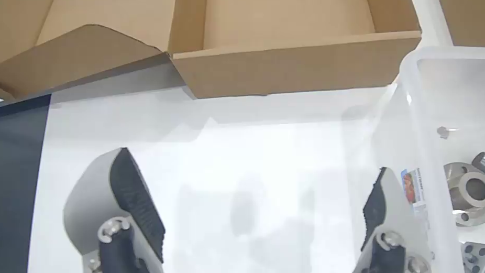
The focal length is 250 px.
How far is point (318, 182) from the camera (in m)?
0.23
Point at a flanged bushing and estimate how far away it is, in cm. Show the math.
Location: (471, 193)
Opposite edges: (466, 163), (479, 225)
Apparent size = √((479 - 466)² + (225 - 163)²) = 63 px
Real size ≈ 5.4 cm
Distance from the camera = focal length × real size / apparent size = 250 × 5.4 / 63 = 21.4 cm
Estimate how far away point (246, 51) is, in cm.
20.7
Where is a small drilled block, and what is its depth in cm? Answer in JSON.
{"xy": [479, 266], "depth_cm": 18.1}
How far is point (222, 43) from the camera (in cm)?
28.9
